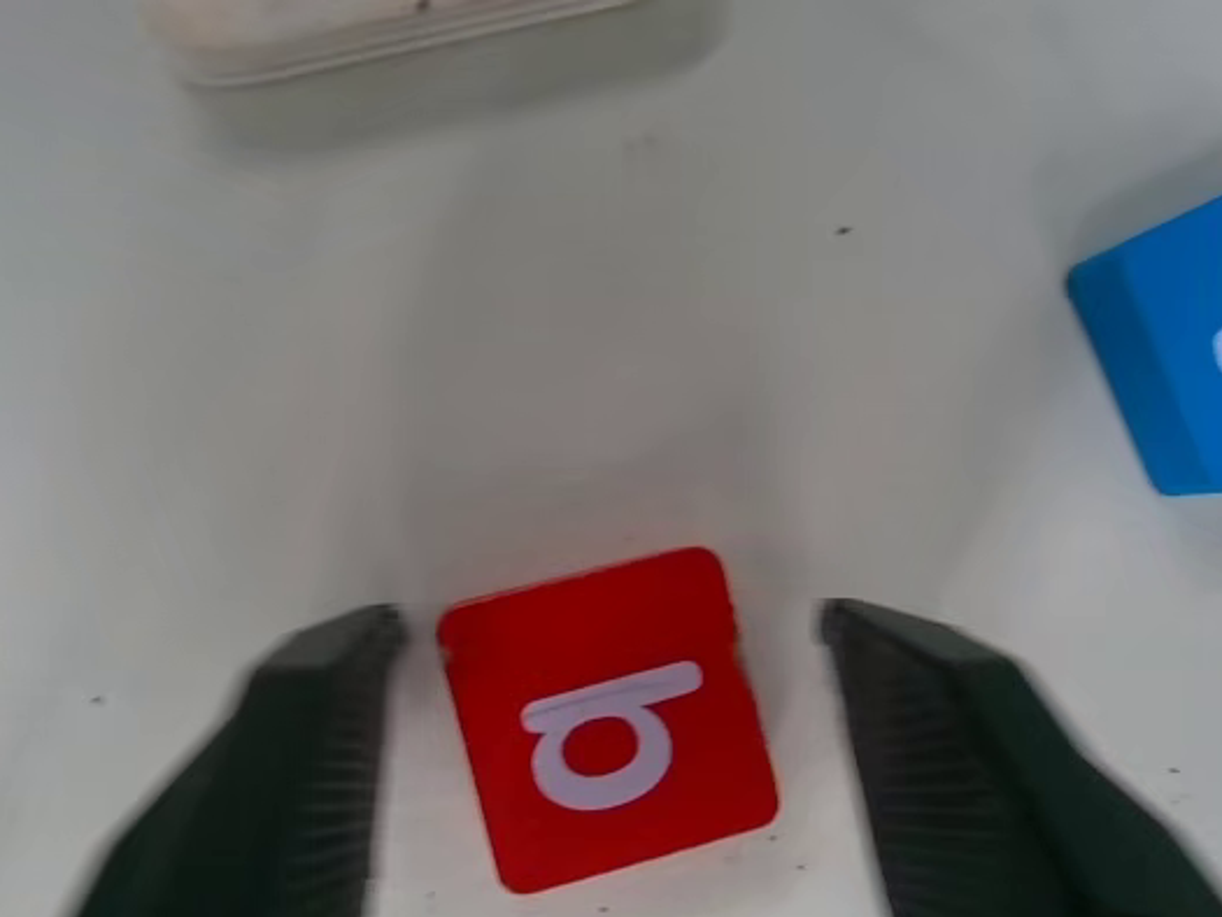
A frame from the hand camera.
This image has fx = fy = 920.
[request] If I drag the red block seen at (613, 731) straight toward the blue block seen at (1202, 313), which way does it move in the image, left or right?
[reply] Right
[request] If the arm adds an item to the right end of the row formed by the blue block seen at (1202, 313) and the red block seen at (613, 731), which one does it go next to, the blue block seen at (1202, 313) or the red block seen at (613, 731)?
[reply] The blue block
